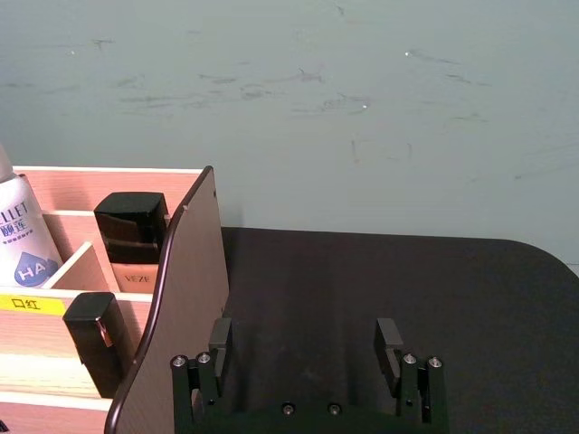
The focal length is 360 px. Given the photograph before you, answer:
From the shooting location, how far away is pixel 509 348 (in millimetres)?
301

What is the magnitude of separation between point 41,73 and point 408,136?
41.6cm

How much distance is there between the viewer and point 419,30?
0.338 meters

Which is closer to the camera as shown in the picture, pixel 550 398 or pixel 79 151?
pixel 550 398

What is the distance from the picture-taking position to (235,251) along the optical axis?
1.360 ft

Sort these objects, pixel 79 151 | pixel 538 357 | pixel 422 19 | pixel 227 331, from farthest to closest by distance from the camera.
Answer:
1. pixel 79 151
2. pixel 422 19
3. pixel 538 357
4. pixel 227 331

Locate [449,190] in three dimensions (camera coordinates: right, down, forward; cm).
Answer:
(19.1, -3.2, 41.9)

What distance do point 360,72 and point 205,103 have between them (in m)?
0.170

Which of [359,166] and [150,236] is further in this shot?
[359,166]

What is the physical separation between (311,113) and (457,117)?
15.4cm

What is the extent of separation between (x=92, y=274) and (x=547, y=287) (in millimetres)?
425

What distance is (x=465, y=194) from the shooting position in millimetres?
420

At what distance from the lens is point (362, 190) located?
431mm

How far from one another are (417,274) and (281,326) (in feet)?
0.526

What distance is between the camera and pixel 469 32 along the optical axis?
0.335 metres

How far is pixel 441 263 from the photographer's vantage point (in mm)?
394

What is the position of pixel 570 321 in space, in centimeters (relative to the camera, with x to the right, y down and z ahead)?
(26.0, 9.6, 32.4)

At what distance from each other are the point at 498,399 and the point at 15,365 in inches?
13.56

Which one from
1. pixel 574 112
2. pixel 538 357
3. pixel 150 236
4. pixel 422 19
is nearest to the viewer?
pixel 150 236

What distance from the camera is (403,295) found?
353mm

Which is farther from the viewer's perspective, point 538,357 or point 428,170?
point 428,170

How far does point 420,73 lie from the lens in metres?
0.358

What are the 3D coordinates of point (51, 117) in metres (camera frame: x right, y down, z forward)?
(-0.283, -0.119, 0.423)
